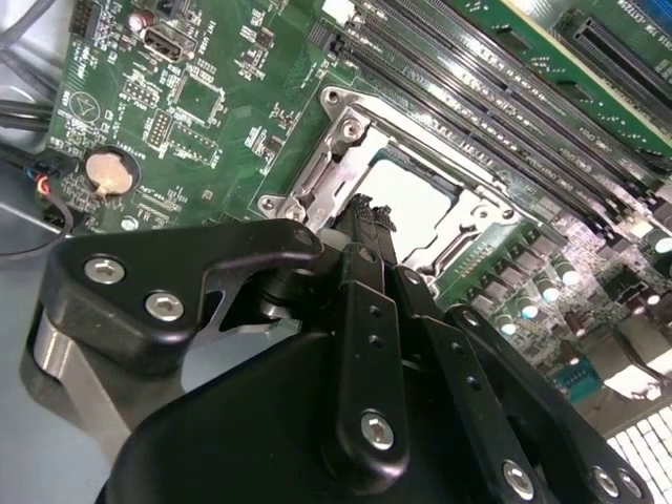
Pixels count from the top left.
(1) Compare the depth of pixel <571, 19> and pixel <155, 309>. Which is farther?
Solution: pixel <571, 19>
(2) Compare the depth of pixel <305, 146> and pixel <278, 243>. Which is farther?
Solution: pixel <305, 146>
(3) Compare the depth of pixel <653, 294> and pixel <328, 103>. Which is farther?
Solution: pixel <653, 294>
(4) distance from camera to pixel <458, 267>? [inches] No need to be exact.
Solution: 8
